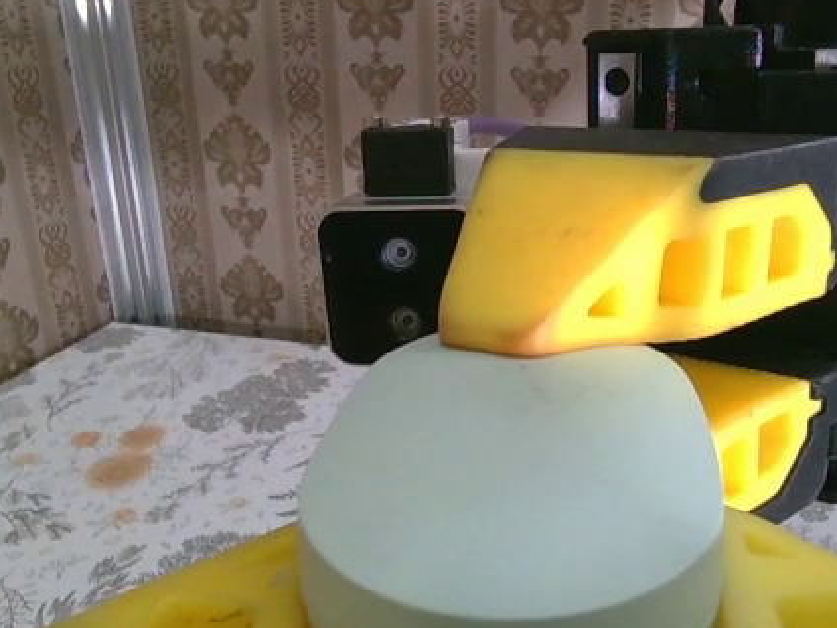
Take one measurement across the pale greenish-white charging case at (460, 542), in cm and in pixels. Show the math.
Actual size ≈ 3.5 cm
Opposite edges: (303, 542), (719, 542)
Apparent size = 719 − 303 = 416 px
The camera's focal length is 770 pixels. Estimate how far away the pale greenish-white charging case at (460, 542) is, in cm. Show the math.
Depth = focal length × actual size / apparent size = 770 × 3.5 / 416 = 6.5 cm
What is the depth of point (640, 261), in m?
0.097
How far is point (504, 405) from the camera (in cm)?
8.1
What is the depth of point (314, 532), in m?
0.065
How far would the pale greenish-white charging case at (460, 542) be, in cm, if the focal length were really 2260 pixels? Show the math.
Depth = focal length × actual size / apparent size = 2260 × 3.5 / 416 = 19.0 cm
